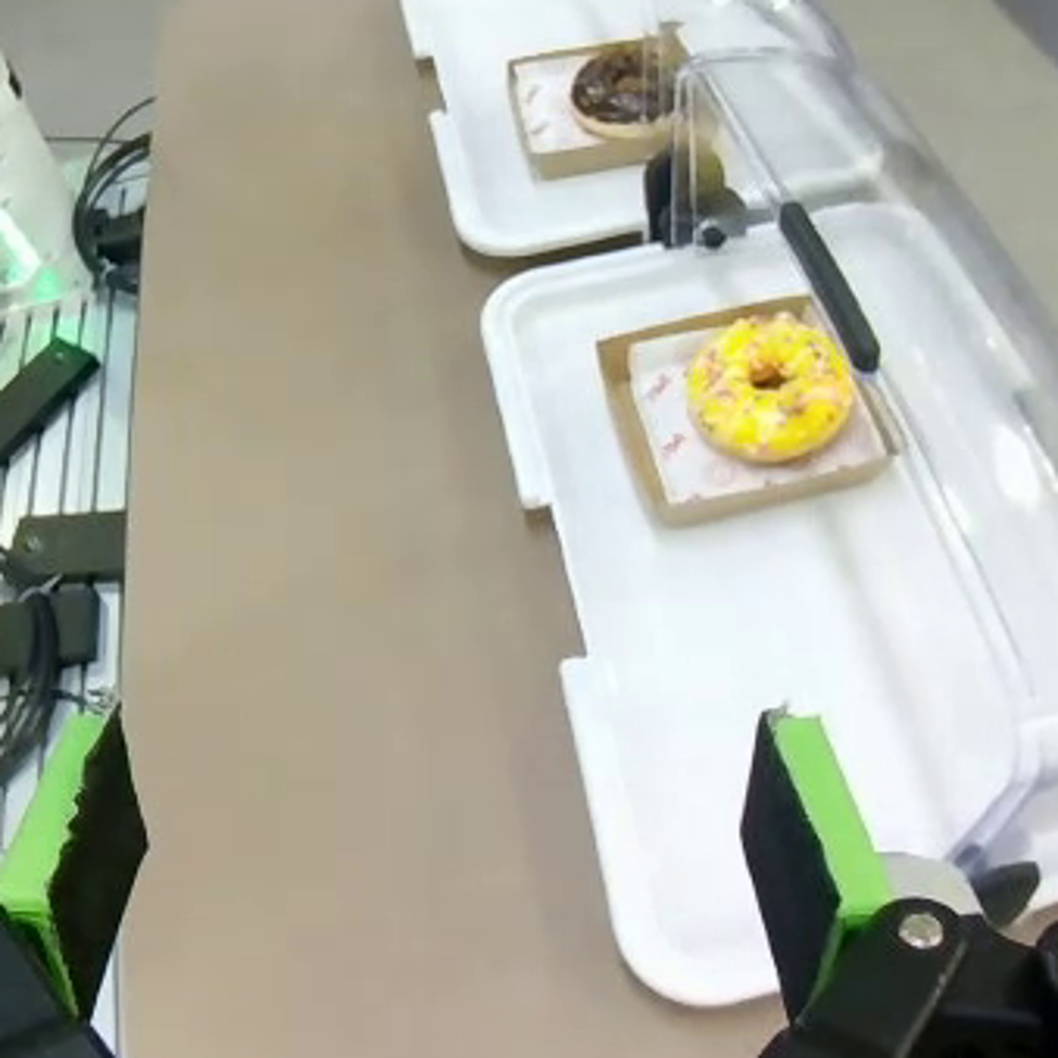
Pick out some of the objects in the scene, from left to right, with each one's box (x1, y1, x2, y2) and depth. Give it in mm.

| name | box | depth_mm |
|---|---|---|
| brown cardboard box | [506, 28, 687, 181] | 787 |
| brown cardboard box | [596, 296, 899, 524] | 591 |
| yellow frosted donut | [687, 312, 855, 465] | 619 |

